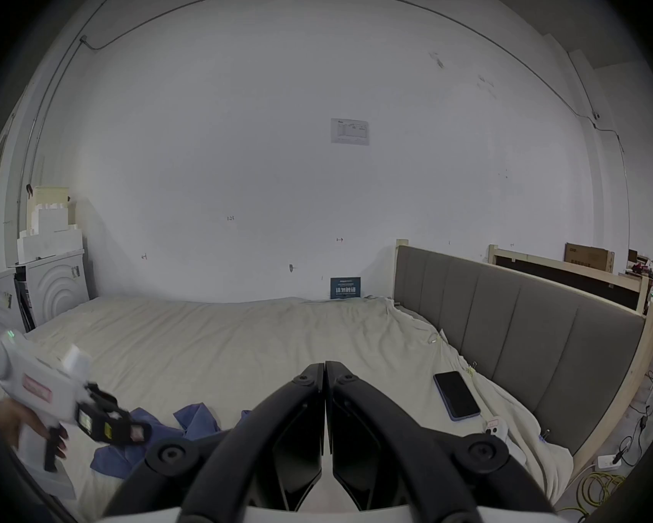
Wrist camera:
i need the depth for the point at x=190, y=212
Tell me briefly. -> The point at x=190, y=212 lies at roughly 42.7in from the camera.
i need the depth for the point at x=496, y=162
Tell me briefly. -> The point at x=496, y=162 lies at roughly 49.1in from the camera.
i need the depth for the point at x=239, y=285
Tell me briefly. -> The point at x=239, y=285 lies at roughly 46.4in from the camera.
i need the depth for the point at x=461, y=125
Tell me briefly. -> The point at x=461, y=125 lies at roughly 46.3in from the camera.
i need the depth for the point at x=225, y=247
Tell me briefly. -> The point at x=225, y=247 lies at roughly 44.9in from the camera.
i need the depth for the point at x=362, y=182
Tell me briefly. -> The point at x=362, y=182 lies at roughly 46.2in from the camera.
